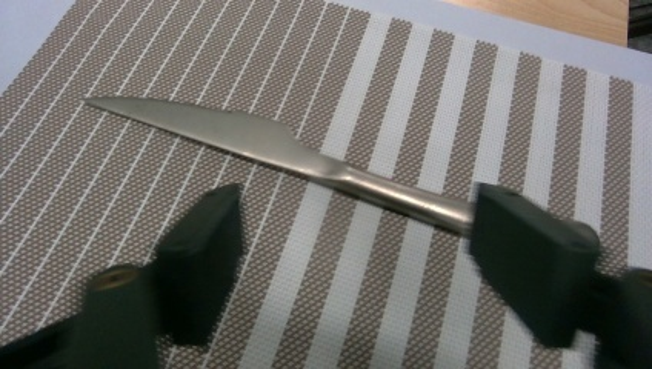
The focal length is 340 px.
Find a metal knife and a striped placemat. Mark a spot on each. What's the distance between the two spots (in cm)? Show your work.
Metal knife: pixel (239, 132), depth ≈ 15.1 cm
Striped placemat: pixel (446, 111), depth ≈ 15.9 cm
Offset in the image plane ≈ 9.7 cm
Depth offset = 15.9 − 15.1 = 0.8 cm
Straight-line distance = √(offset in the image plane² + depth offset²) = √(9.7² + 0.8²) = 9.7 cm
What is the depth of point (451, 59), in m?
0.17
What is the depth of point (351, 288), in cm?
13.1
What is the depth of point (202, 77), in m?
0.16
